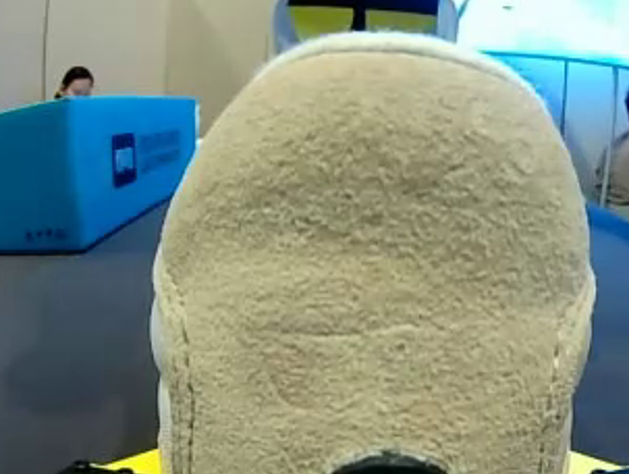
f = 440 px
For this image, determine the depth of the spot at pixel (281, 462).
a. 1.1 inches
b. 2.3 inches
b
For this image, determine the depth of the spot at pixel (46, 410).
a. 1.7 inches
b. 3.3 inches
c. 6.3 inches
c
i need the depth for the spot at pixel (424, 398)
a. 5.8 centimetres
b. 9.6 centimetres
a
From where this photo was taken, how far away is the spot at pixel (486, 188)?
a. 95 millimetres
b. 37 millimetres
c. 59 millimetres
c
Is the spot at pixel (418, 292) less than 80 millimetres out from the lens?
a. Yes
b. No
a
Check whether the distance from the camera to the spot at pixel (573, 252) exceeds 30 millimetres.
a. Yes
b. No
a
